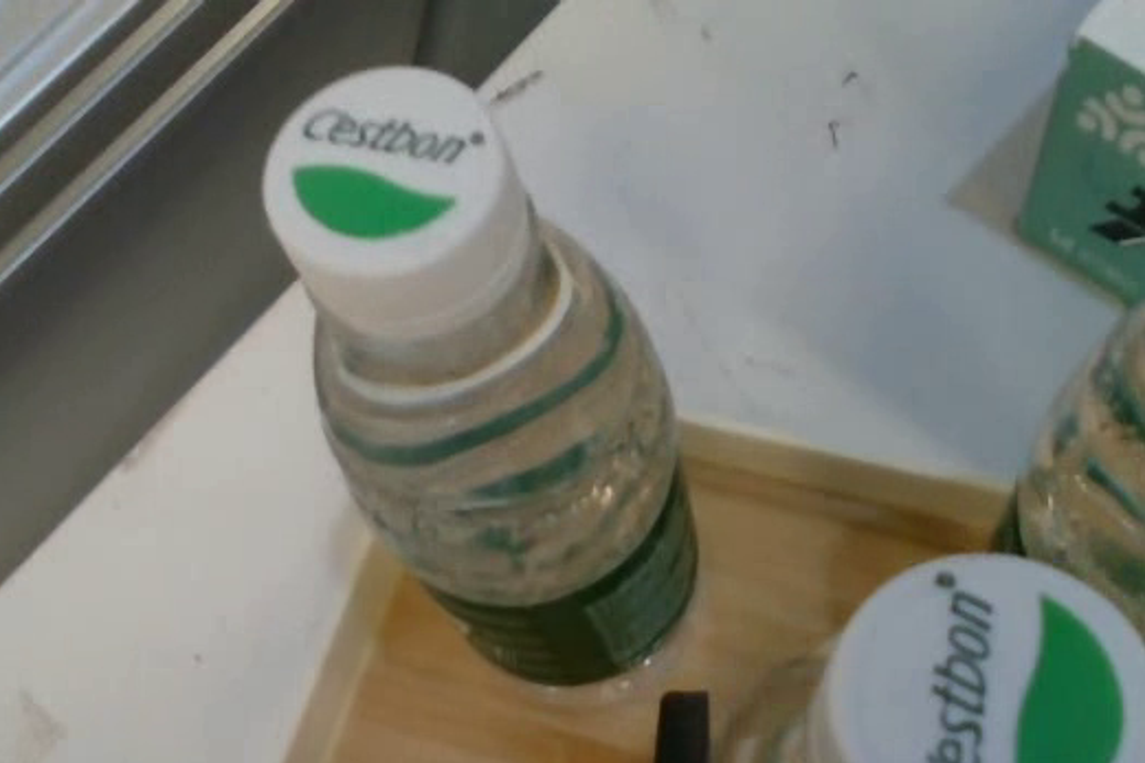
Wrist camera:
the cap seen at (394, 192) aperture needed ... 3.2 centimetres
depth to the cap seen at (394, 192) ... 17.4 centimetres
